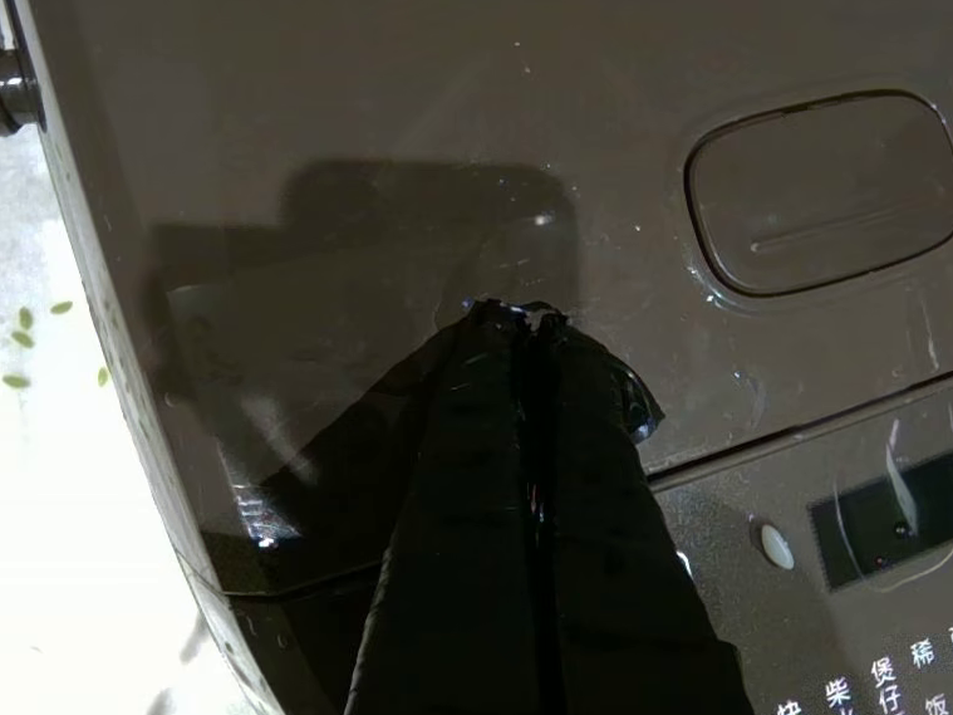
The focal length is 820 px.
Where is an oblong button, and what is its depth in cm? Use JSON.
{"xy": [825, 192], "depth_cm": 14.0}
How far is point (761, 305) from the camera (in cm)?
13.6
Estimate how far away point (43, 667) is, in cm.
28.2
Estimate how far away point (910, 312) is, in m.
0.143
